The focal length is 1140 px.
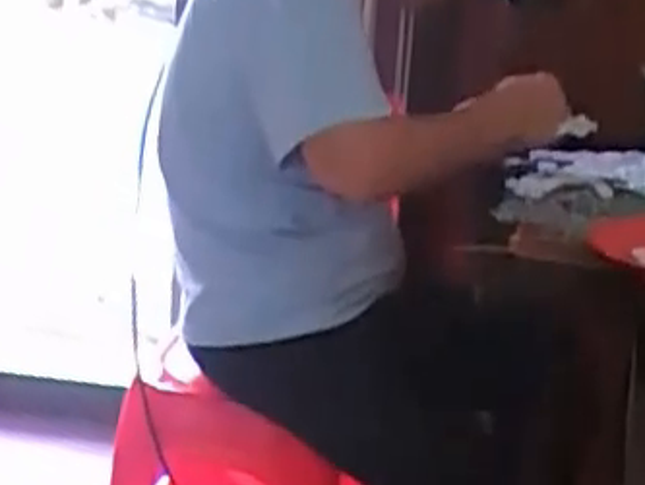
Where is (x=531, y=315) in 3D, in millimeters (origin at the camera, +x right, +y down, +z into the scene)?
(215, 75, 1177)

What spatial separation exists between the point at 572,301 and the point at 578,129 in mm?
514

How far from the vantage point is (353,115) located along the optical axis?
1.191 metres

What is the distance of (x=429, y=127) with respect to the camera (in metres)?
1.194

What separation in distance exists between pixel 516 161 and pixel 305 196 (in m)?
0.379

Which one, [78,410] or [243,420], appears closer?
[243,420]

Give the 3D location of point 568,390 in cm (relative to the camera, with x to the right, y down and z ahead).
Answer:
(27.3, 16.5, 127.2)

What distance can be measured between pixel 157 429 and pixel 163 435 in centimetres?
1.1

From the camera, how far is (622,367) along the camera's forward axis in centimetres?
120.0

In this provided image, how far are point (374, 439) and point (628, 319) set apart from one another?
0.389 meters

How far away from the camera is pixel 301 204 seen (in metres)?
1.212

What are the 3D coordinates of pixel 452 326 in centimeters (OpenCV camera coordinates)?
(14.1, 9.2, 124.0)

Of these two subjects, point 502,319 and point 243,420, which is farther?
point 243,420

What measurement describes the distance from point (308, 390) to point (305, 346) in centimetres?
8.1

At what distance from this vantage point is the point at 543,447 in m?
1.347

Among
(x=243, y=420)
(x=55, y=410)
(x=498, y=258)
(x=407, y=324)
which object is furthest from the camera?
(x=55, y=410)

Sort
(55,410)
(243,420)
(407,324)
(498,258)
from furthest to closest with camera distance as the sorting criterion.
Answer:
(55,410) > (243,420) > (407,324) > (498,258)

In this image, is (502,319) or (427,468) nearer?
(502,319)

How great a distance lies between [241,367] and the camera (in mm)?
1333

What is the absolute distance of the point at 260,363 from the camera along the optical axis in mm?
1325

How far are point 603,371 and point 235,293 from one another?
0.410 metres

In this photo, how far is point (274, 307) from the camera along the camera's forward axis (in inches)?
50.23

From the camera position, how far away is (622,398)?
4.064 feet
